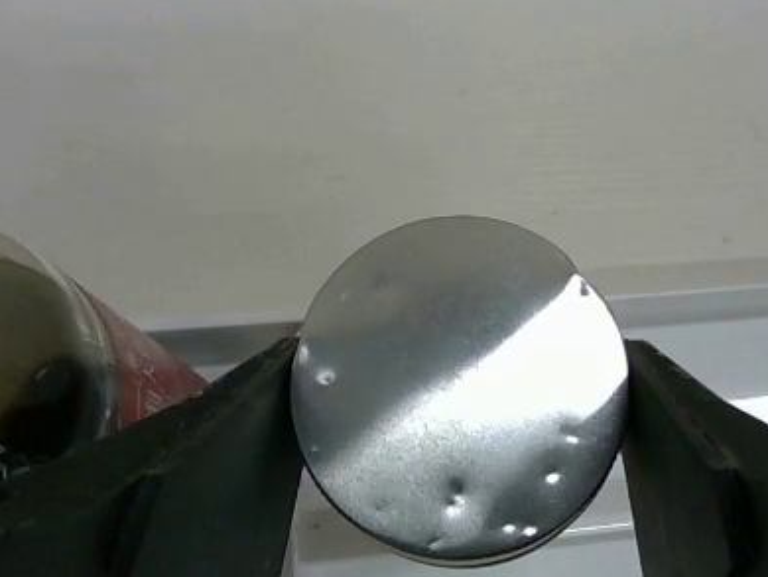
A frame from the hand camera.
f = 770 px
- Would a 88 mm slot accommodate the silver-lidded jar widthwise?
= yes
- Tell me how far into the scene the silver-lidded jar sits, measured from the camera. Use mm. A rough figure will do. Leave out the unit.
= 123
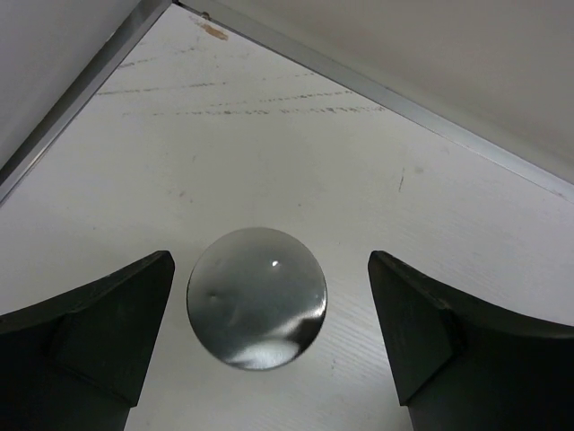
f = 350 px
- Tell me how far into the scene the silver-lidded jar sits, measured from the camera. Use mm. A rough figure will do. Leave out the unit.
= 139
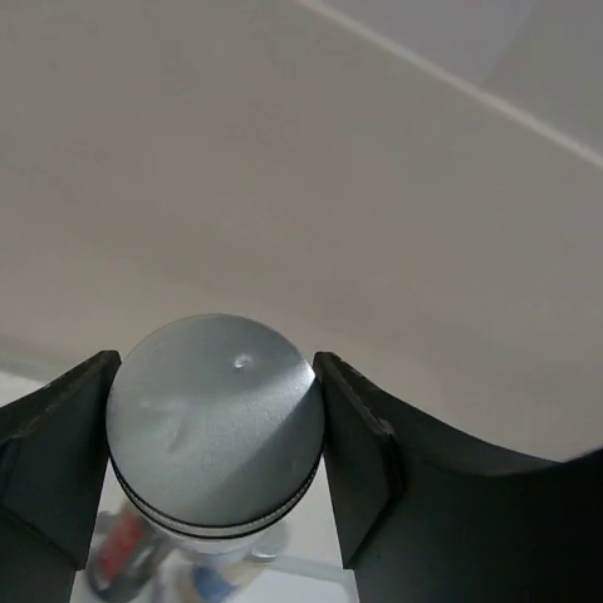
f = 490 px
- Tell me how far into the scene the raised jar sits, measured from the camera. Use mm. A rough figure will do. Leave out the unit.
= 121
